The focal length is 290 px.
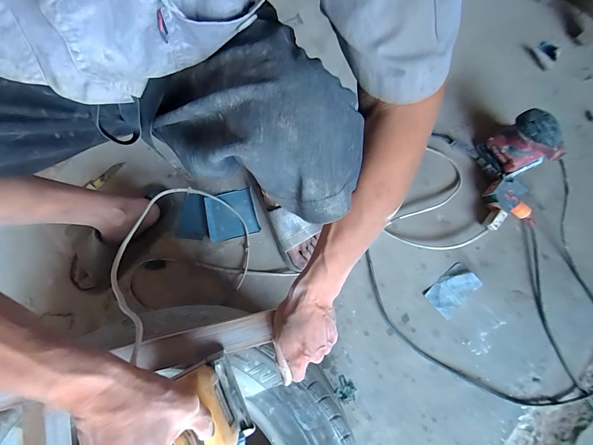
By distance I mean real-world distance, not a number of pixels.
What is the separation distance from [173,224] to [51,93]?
35.5cm

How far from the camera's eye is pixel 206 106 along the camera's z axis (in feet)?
0.805

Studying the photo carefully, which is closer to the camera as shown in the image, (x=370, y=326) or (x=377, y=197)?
(x=377, y=197)

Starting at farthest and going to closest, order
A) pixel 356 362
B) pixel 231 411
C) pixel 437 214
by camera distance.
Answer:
1. pixel 437 214
2. pixel 356 362
3. pixel 231 411

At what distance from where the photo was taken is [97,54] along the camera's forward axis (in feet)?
0.710

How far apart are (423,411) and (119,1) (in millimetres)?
744

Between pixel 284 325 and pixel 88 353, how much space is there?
0.201 metres

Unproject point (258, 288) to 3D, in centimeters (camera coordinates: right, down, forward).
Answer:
(-8.7, 14.9, 65.4)

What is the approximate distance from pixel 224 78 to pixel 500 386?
72.6 centimetres

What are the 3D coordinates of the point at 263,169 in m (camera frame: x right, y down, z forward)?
(-0.025, -0.041, 0.220)

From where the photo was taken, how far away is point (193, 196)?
2.243ft

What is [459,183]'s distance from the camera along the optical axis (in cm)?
67.9

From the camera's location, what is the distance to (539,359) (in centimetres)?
57.6

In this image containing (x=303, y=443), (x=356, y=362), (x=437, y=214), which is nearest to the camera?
(x=303, y=443)

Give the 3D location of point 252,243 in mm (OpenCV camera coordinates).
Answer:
(-102, 48, 673)

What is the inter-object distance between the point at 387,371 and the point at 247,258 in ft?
1.240

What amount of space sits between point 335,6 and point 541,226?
726 millimetres

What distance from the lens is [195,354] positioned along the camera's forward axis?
39.1 centimetres

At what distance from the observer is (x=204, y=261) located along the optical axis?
2.140 ft

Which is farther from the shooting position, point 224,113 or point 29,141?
point 29,141

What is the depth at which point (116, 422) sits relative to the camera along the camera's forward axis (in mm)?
225

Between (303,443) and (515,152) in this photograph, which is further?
(515,152)

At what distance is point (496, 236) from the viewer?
644mm
